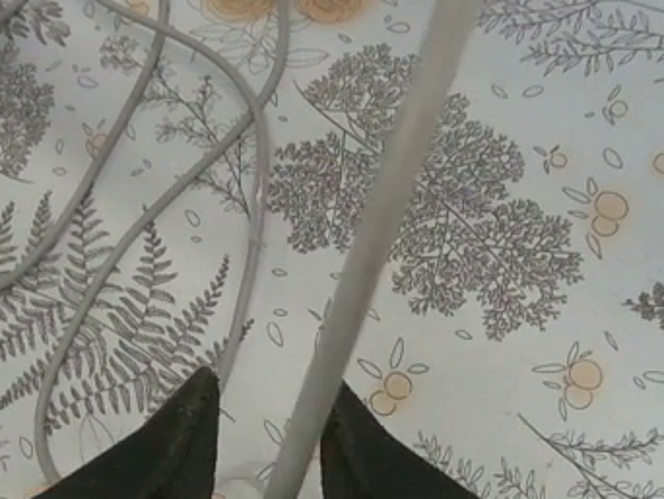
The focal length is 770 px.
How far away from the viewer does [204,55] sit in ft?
1.038

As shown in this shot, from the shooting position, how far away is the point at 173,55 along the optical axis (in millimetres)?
331

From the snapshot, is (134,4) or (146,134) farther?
(134,4)

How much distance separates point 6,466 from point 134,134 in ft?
0.471

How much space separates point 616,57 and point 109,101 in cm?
20.3

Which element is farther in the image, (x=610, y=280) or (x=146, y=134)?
(x=146, y=134)

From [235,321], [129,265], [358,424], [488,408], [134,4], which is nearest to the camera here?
[358,424]

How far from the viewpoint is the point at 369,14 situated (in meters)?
0.317

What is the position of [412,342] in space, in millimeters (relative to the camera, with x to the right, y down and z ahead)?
(28, 33, 267)

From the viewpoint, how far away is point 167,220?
302 millimetres

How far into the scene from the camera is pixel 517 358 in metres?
0.259

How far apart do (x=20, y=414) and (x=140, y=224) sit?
8.8 centimetres

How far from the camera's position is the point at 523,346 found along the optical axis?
10.24 inches

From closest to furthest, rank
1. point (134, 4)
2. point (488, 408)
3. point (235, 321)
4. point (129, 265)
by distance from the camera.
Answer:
point (488, 408) < point (235, 321) < point (129, 265) < point (134, 4)

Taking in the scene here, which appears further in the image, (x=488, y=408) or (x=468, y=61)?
(x=468, y=61)

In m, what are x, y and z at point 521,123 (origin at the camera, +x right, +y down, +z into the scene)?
(0.069, -0.046, 0.289)

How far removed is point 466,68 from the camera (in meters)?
0.301

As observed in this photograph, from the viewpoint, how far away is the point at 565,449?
0.246 m

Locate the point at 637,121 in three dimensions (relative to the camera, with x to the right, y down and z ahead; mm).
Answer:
(108, -45, 281)

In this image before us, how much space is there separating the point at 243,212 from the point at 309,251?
0.106 feet

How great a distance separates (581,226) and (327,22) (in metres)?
0.132

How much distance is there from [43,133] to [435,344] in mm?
194

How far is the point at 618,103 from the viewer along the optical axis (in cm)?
28.4
